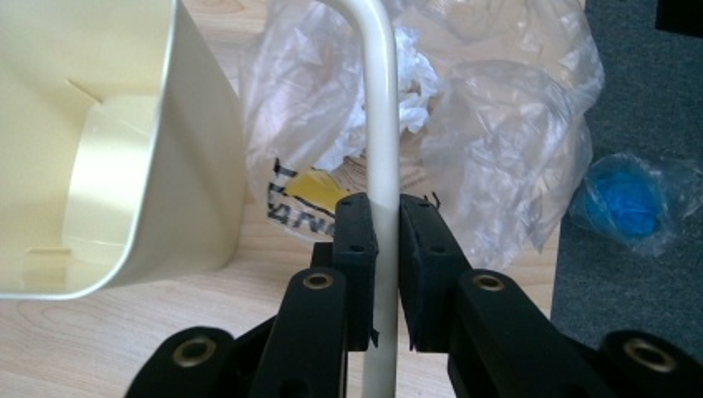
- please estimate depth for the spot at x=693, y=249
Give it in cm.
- 91.2 cm.
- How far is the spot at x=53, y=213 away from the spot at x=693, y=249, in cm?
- 127.8 cm.
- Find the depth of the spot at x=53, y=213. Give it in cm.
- 27.7 cm.
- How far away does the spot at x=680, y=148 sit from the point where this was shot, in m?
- 0.956 m.
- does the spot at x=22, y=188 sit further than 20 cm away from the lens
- Yes.
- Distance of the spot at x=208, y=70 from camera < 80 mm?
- No.
